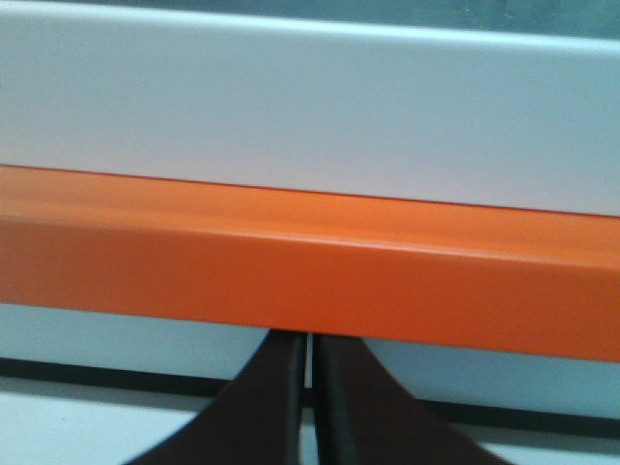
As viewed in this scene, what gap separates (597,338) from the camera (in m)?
0.096

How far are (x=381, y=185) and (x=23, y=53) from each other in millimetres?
81

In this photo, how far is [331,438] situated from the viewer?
0.073 m

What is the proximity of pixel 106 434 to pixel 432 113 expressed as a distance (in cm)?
12.5

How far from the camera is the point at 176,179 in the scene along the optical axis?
0.111 m

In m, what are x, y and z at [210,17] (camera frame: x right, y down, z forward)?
(-0.020, -0.040, 0.095)

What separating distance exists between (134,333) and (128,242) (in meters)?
0.052

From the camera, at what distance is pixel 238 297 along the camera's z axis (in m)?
0.100

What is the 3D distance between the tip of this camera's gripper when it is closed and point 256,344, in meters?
0.024

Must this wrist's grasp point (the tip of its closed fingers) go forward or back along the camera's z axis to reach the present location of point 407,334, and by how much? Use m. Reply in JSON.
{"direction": "back", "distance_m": 0.021}

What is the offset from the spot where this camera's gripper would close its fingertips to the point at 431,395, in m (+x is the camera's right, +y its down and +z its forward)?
(0.034, 0.021, 0.017)

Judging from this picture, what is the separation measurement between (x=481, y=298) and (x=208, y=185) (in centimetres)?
6.4

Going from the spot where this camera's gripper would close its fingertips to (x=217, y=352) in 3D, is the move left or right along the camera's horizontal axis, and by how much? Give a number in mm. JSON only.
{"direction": "left", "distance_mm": 28}

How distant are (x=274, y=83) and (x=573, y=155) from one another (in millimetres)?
64

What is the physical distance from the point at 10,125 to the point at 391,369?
0.372 feet

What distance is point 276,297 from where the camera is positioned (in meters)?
0.099

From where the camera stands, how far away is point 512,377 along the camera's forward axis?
0.132 meters

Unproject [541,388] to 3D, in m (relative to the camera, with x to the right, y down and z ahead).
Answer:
(0.063, 0.047, 0.133)

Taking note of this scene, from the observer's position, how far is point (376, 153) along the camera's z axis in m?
0.104

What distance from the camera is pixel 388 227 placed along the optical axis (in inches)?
3.95

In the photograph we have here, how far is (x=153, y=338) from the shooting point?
0.139 m

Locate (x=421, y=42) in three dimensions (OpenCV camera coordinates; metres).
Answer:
(0.021, -0.034, 0.092)
